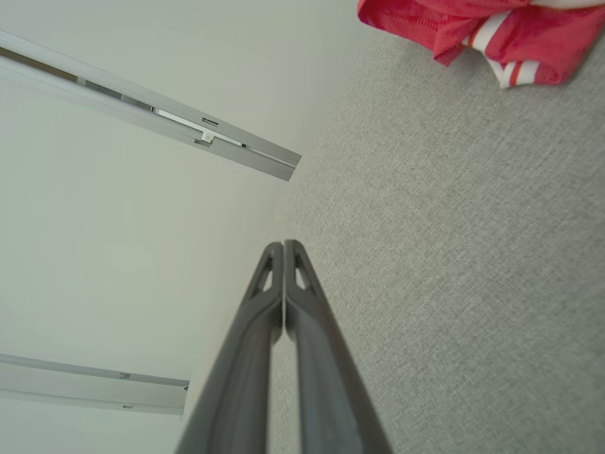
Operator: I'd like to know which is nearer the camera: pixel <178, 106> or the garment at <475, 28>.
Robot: The garment at <475, 28>
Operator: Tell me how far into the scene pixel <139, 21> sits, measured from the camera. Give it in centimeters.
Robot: 54.3 cm
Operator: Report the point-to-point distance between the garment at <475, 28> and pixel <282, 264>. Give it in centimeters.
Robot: 17.3 cm
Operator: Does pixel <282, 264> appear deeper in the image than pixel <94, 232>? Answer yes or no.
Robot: No
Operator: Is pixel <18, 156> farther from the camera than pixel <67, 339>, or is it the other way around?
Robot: Pixel <67, 339>
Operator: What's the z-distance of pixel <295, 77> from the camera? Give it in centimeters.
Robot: 64.8 cm
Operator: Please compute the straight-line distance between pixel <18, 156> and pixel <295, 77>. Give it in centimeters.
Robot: 63.6 cm
